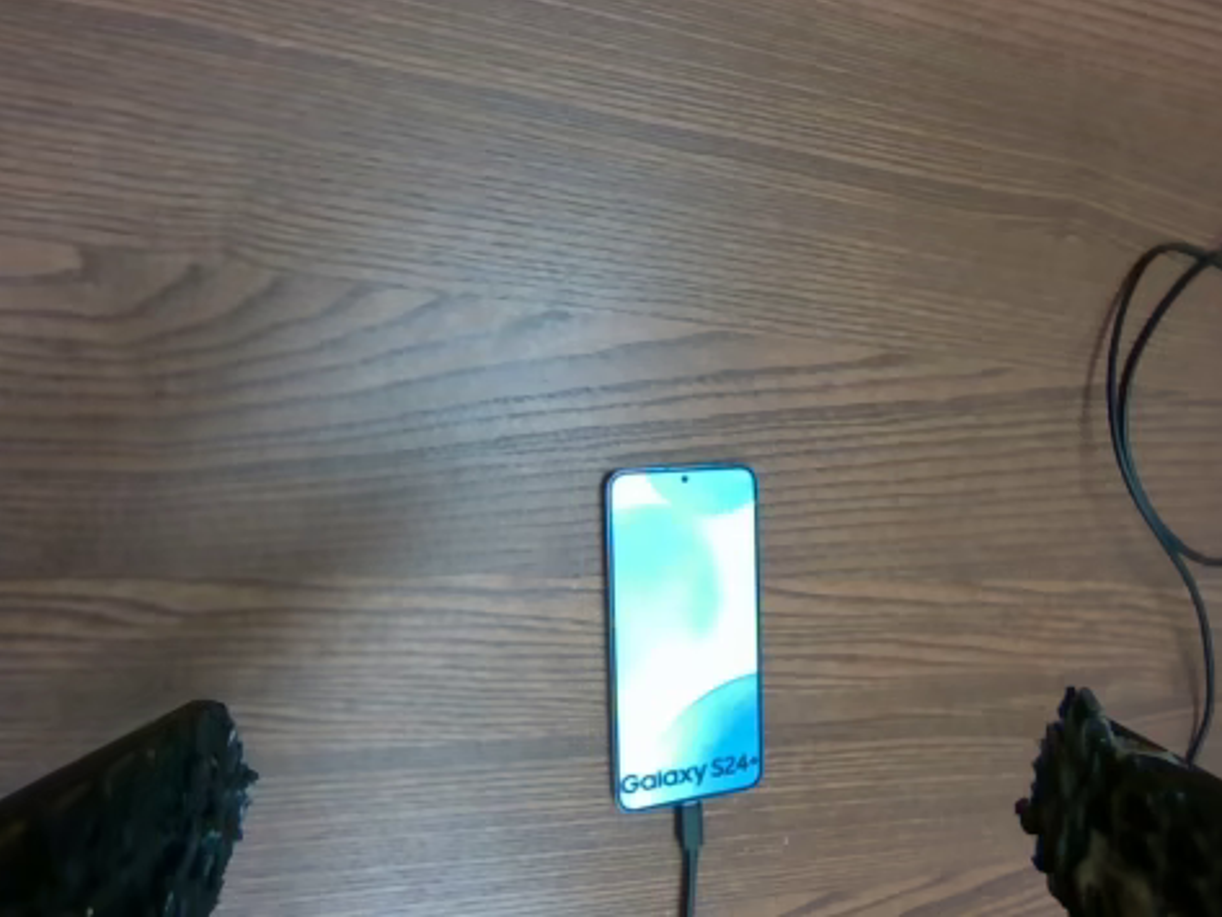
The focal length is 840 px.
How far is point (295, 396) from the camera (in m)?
0.337
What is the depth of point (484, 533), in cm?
36.6
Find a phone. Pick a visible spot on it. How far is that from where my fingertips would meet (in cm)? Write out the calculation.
Where the fingertips would meet: at (643, 750), depth ≈ 9.5 cm
Phone: at (683, 554), depth ≈ 39.2 cm
Ahead = object depth - fingertip depth = 39.2 - 9.5 = 29.7 cm
Right of the fingertips ≈ 1.5 cm
Down from the fingertips ≈ 1.3 cm
Distance = √(ahead² + right² + down²) = √(29.7² + 1.5² + 1.3²) = 29.8 cm
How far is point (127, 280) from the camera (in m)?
0.315
